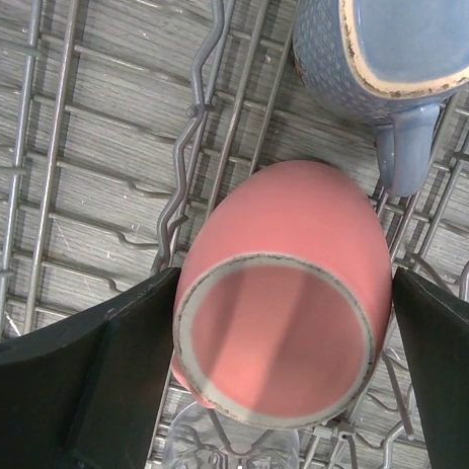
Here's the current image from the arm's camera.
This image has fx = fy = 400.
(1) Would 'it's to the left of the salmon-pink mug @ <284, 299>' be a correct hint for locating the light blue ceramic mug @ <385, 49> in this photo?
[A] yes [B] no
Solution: B
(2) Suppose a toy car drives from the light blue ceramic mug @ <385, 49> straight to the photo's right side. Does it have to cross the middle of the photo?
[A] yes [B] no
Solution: B
